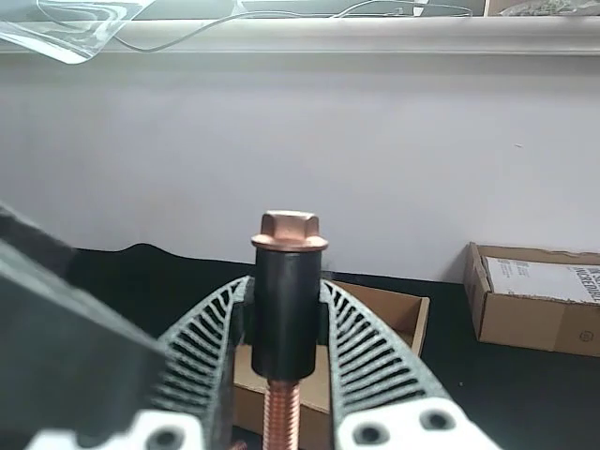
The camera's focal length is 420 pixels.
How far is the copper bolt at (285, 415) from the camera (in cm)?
12.0
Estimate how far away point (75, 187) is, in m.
0.557
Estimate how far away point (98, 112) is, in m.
0.513
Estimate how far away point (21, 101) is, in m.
0.531
